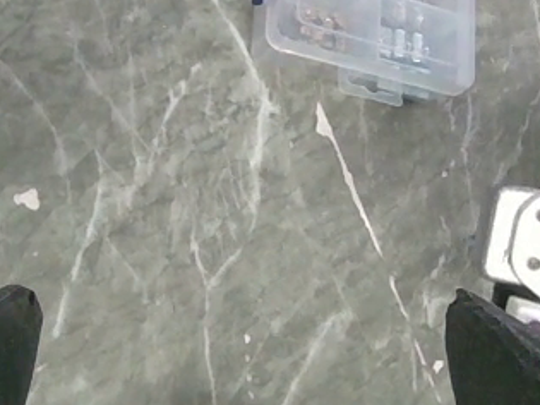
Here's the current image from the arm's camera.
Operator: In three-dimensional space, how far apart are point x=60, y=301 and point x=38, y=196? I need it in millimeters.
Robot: Somewhere around 54 mm.
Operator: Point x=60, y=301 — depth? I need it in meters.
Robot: I'd estimate 0.367 m.
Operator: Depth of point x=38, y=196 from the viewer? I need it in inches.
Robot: 14.6 in.
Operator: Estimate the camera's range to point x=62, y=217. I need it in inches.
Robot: Roughly 14.8 in from the viewpoint.
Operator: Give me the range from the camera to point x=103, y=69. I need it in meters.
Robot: That's 0.398 m.
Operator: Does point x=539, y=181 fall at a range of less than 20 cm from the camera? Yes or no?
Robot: no
